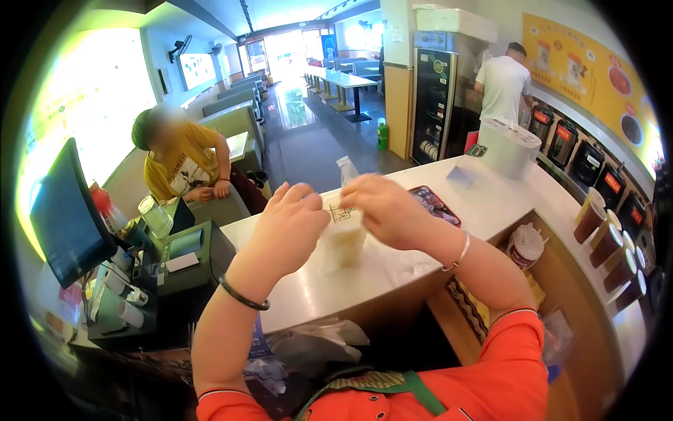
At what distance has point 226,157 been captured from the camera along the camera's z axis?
39.85 inches

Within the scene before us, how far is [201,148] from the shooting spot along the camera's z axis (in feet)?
3.039

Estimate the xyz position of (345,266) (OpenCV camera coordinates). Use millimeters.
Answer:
(5, 91, 394)

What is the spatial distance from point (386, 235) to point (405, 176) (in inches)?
16.05

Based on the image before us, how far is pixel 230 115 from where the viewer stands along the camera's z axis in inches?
86.37

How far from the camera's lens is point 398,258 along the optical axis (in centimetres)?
41.5

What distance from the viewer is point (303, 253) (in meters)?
0.231

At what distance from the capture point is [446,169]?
63.1 centimetres

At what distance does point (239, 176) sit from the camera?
1283mm

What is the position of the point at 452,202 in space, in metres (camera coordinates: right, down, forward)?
(0.289, -0.040, 0.517)

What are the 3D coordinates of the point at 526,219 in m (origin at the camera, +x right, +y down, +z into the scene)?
(0.623, 0.006, 0.530)

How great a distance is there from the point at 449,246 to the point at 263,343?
1.169ft

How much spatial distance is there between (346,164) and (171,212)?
48.6 centimetres

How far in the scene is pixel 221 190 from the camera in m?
1.005

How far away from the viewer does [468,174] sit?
1.952 feet
